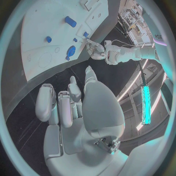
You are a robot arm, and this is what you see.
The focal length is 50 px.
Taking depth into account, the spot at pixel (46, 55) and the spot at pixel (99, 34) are 49 centimeters apart.
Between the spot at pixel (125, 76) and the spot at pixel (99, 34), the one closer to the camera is the spot at pixel (99, 34).
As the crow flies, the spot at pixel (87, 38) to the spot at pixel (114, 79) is 102 centimeters.
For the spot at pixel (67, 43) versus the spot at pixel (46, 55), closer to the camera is the spot at pixel (46, 55).
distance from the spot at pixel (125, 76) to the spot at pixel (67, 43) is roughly 136 centimeters
